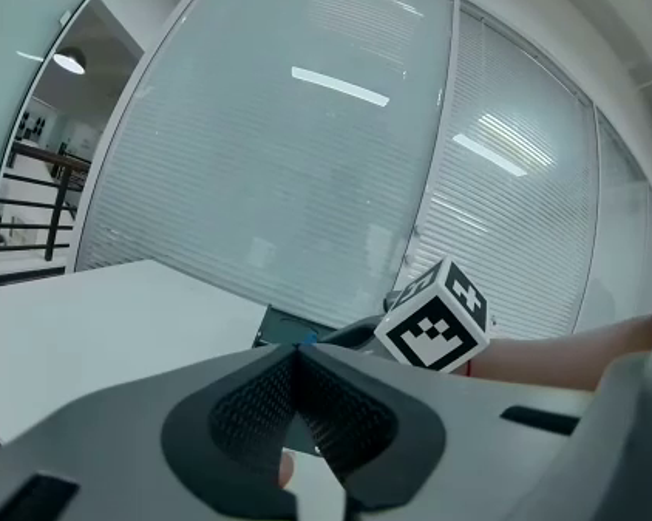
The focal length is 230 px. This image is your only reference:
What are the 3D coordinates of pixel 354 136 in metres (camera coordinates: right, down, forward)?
(0.101, -0.405, 0.702)

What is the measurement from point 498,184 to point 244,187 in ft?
3.126

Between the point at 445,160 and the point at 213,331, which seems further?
the point at 445,160

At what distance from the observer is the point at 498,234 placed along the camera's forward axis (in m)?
0.809

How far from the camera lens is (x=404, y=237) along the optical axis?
75.6 cm

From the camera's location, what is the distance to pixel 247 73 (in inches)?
24.89

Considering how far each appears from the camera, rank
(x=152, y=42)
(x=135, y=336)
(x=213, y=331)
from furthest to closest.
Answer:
(x=152, y=42)
(x=213, y=331)
(x=135, y=336)

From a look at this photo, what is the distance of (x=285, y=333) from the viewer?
41.7 cm

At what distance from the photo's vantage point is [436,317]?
175 millimetres

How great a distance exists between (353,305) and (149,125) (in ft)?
3.148

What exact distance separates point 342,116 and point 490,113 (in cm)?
66.0

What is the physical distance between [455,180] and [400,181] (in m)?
0.222

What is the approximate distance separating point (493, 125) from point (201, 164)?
3.756ft

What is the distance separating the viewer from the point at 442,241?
2.554 ft

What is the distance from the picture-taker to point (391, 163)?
28.56 inches

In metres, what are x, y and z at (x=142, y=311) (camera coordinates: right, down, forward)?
(-0.354, 0.110, 0.379)

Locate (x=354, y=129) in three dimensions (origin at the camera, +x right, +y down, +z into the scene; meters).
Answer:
(0.102, -0.434, 0.699)

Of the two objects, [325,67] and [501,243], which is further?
[501,243]

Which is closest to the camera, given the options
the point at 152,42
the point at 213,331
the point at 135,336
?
the point at 135,336

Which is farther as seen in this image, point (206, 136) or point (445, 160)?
point (445, 160)

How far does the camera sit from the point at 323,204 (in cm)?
71.6

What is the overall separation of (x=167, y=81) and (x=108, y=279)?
74.2cm

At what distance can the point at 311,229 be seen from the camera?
72.0 centimetres
